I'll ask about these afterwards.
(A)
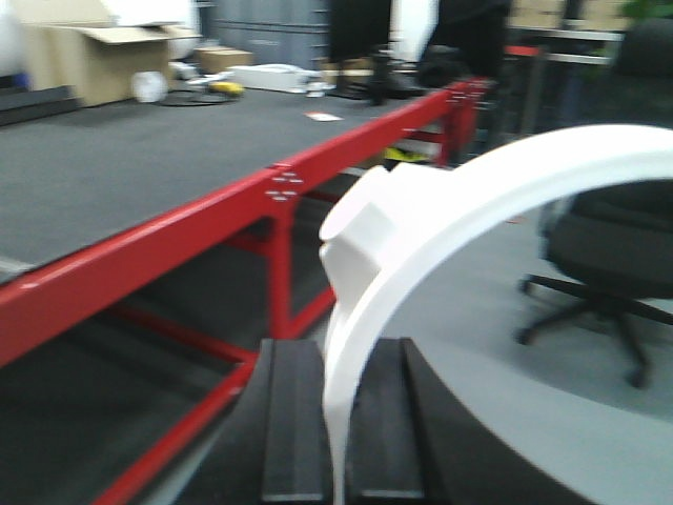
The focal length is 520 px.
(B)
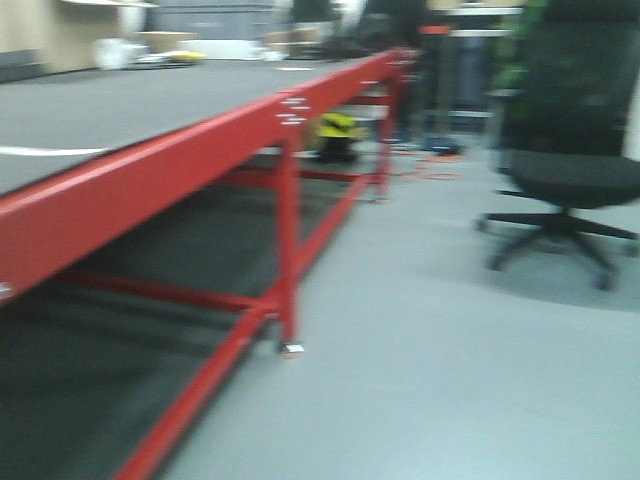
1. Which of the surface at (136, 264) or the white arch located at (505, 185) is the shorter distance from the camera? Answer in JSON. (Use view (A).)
{"answer": "white arch located at (505, 185)"}
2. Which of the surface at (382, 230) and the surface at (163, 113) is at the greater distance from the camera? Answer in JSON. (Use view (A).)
{"answer": "surface at (163, 113)"}
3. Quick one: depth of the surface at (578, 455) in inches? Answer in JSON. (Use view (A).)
{"answer_in": 62.3}
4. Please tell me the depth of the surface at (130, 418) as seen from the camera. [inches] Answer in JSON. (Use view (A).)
{"answer_in": 63.2}
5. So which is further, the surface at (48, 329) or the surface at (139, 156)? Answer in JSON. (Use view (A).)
{"answer": "surface at (139, 156)"}
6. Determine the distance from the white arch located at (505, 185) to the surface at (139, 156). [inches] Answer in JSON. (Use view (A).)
{"answer_in": 44.0}
